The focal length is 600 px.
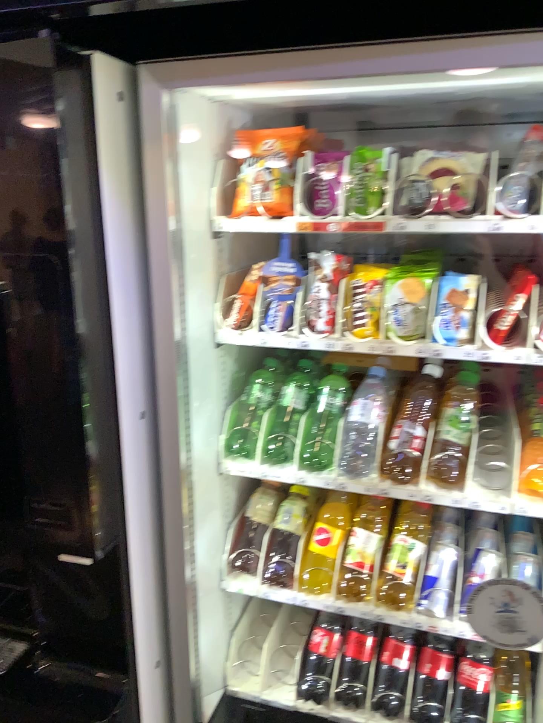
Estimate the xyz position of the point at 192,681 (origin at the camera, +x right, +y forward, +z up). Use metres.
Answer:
(-0.15, 1.19, -0.65)

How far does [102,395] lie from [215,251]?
1.15ft

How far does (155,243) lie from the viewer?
993 mm

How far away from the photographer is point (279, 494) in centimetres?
136

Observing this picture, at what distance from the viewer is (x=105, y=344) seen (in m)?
0.94

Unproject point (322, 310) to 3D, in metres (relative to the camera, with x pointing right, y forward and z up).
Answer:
(0.10, 1.10, 0.08)

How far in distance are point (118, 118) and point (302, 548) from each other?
0.89m

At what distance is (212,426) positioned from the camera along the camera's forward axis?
1.23 metres

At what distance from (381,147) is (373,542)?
0.79 metres

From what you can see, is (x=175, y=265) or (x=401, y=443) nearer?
(x=175, y=265)

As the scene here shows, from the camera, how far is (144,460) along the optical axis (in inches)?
43.6

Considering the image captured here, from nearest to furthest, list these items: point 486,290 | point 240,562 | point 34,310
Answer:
point 34,310 → point 486,290 → point 240,562

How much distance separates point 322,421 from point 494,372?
47cm

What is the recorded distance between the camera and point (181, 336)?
1121 millimetres

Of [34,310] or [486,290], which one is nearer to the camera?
[34,310]

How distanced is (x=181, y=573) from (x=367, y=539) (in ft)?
1.26

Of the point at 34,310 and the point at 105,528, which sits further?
the point at 105,528

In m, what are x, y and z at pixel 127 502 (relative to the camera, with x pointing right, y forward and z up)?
(-0.25, 1.05, -0.26)

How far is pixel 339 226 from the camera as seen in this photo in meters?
1.06

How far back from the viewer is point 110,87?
0.90 m

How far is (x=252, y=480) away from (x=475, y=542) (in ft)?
1.61

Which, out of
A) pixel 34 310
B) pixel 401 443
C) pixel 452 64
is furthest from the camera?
pixel 401 443

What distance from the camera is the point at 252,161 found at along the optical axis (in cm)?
98
